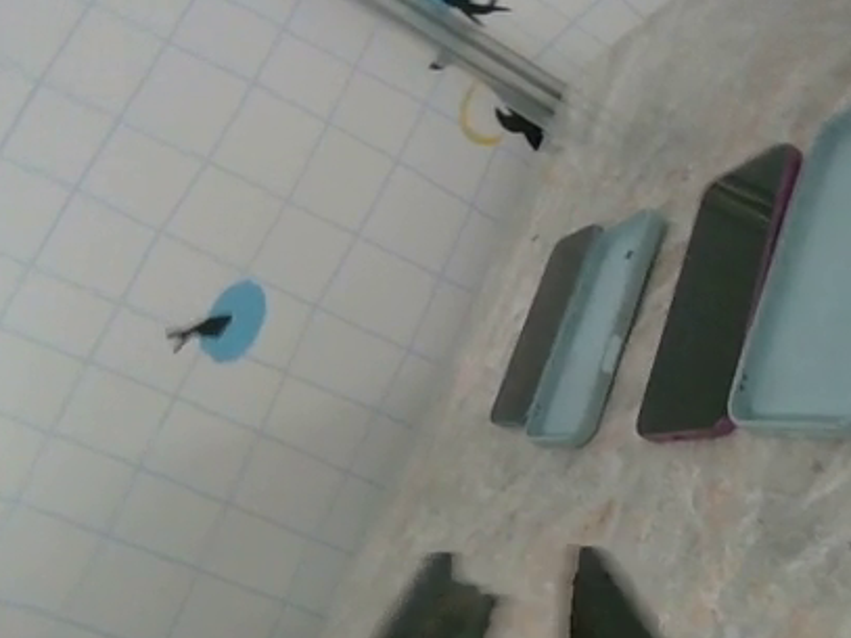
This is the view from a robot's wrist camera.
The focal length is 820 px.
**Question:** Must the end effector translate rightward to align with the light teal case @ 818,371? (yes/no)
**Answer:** yes

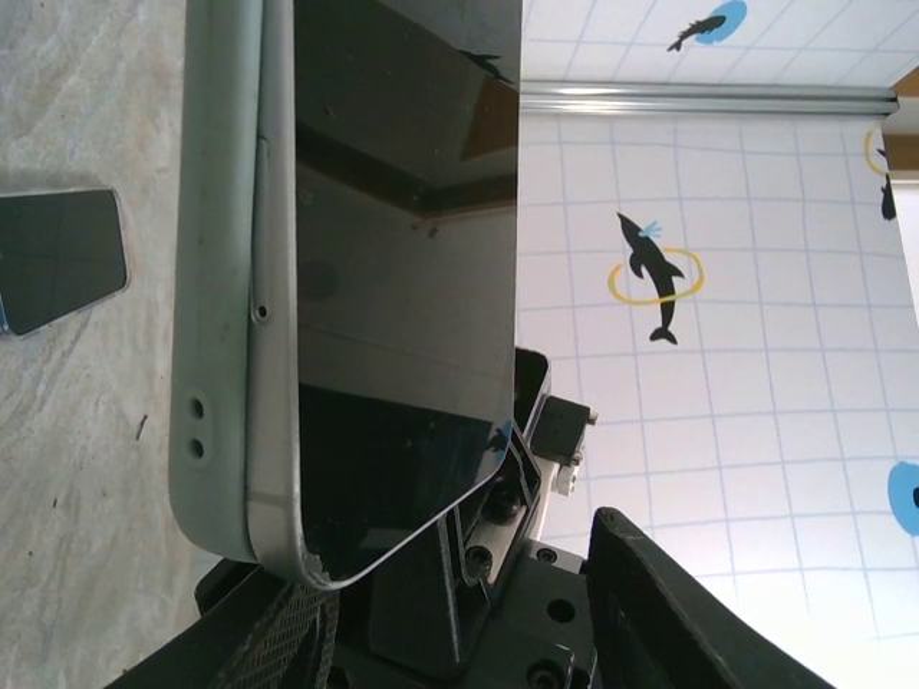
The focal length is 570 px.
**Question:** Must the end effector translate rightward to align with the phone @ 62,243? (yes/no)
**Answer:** no

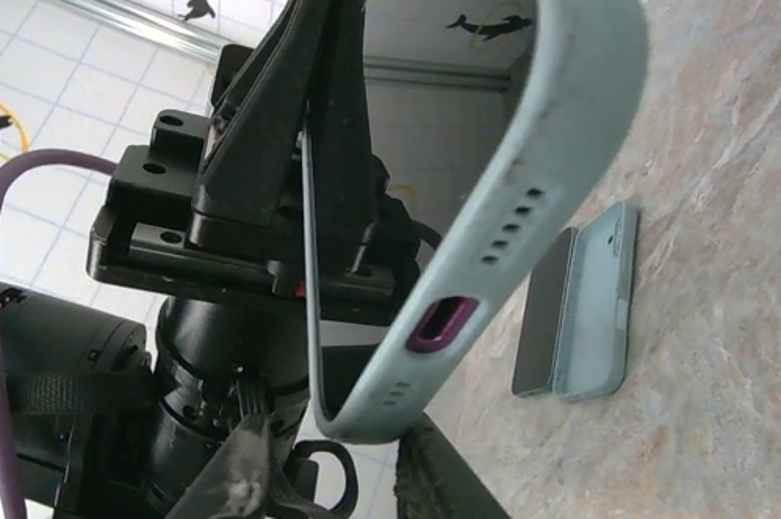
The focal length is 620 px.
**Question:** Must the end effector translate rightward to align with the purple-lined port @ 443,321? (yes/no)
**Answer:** yes

